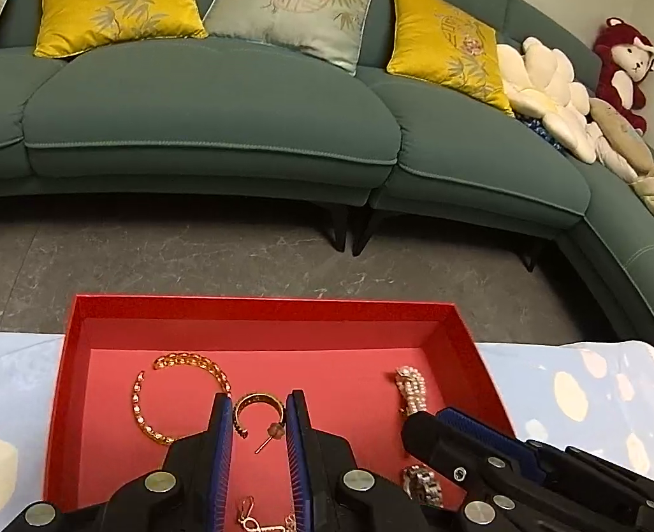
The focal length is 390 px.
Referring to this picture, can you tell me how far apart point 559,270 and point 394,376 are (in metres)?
1.342

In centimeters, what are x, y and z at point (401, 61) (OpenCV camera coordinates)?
(22.6, -56.9, 98.9)

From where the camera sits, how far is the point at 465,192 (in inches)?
32.30

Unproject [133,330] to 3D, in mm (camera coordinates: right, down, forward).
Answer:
(-108, 35, 200)

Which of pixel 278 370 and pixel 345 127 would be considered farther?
pixel 345 127

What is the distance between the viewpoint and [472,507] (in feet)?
0.213

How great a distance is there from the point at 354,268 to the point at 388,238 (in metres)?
0.189

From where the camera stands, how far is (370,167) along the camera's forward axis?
74.4 centimetres

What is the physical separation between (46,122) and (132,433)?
0.593 m

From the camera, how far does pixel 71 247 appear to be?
74.2cm

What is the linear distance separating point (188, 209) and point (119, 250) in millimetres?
221

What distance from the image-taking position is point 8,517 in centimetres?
11.4

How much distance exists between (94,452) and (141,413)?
0.035 meters

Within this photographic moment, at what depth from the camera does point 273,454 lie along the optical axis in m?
0.195

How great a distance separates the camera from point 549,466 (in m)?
0.116

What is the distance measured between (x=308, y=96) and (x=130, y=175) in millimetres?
357

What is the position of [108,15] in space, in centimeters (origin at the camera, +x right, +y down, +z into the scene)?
(-46.4, -60.2, 67.6)

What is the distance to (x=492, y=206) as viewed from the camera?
868 mm

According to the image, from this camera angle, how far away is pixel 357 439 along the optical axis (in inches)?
8.54

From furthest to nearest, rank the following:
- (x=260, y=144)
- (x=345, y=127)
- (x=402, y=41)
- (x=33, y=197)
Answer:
(x=402, y=41) > (x=33, y=197) > (x=345, y=127) > (x=260, y=144)

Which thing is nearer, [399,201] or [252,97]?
[252,97]

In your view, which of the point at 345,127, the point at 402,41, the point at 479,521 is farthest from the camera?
the point at 402,41
